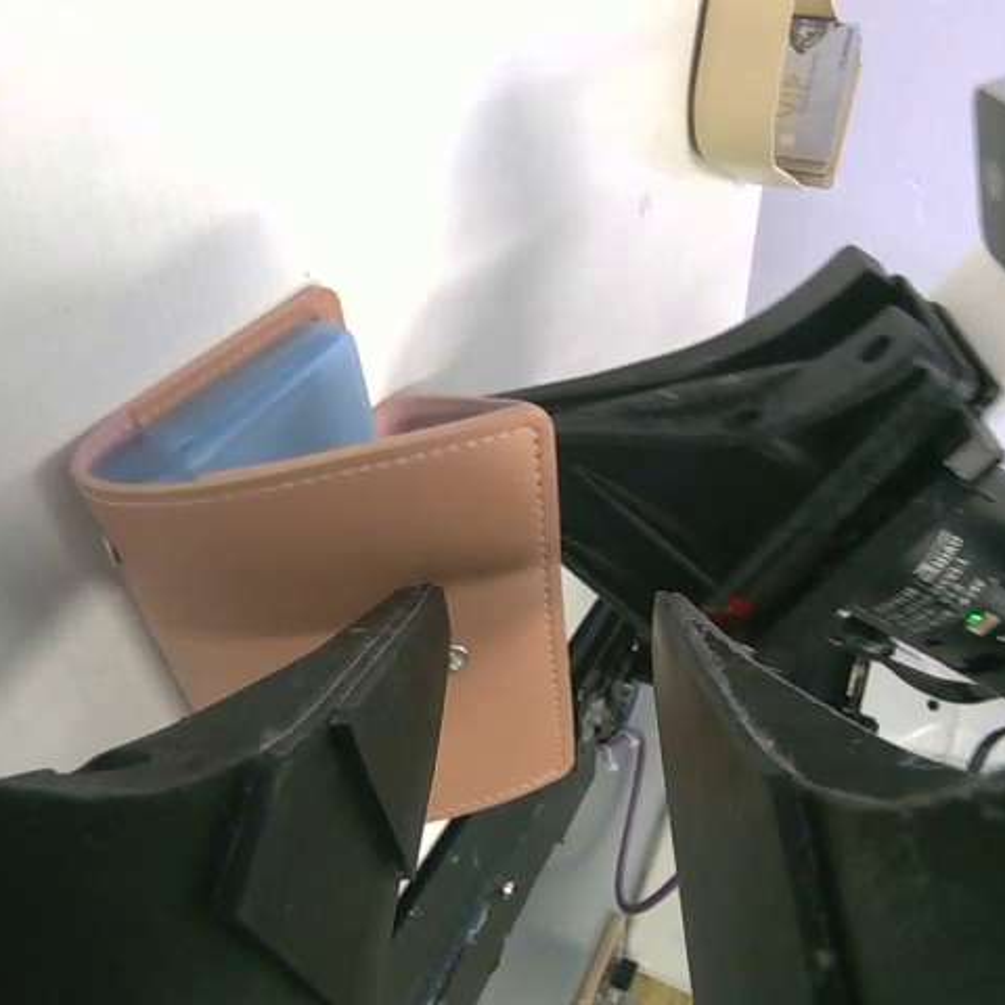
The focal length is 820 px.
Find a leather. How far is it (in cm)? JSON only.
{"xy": [252, 564], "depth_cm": 13.5}
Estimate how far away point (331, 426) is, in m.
0.179
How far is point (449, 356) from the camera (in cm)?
24.7
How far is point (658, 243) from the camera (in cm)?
41.0
